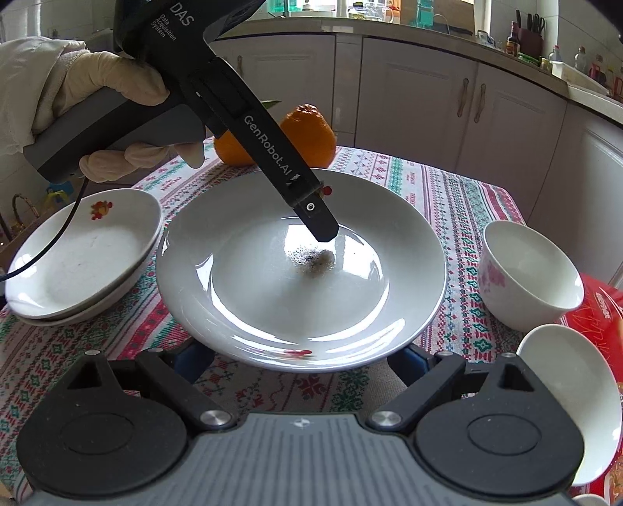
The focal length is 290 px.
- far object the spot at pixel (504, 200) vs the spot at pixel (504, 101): spot at pixel (504, 101)
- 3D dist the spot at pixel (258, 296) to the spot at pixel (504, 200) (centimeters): 41.8
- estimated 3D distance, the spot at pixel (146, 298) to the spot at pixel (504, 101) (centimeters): 107.2
